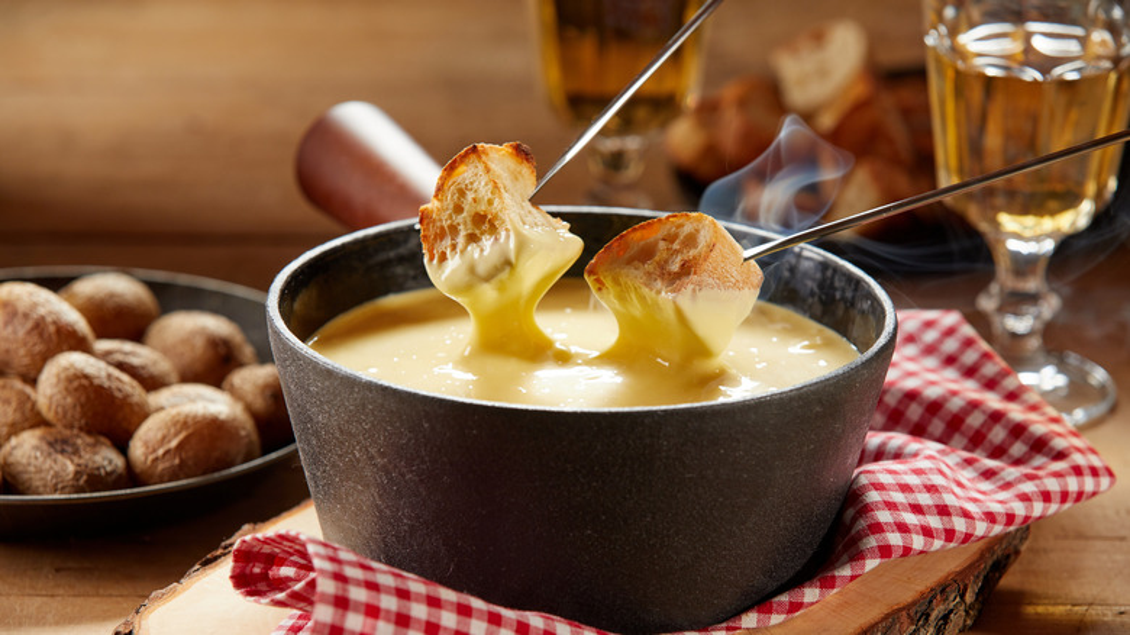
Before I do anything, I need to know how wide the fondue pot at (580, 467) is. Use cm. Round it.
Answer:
About 17 cm
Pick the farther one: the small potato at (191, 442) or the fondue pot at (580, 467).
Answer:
The small potato
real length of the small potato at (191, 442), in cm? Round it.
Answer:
About 5 cm
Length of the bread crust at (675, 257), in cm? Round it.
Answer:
About 5 cm
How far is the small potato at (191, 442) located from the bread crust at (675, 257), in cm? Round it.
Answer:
About 21 cm
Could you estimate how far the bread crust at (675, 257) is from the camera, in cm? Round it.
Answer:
About 65 cm
